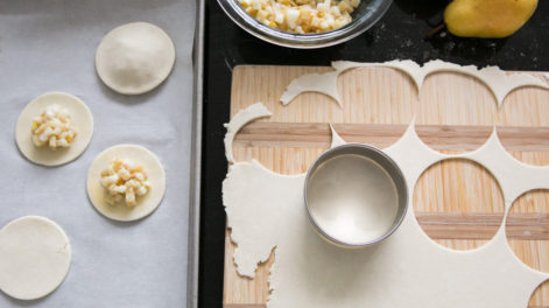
1. To pick up the metal tin at <374, 159>, how wide is it across? Tell me briefly.
The span of the metal tin at <374, 159> from edge to edge is 9.1cm.
2. Before I do anything, I need to know how wide the round metal container at <357, 184> is. Tell me briefly.
The true width of the round metal container at <357, 184> is 9.1cm.
3. What's the camera depth reading for the metal tin at <374, 159>? Tell me briefly.
From where the picture was taken, the metal tin at <374, 159> is about 60.6cm away.
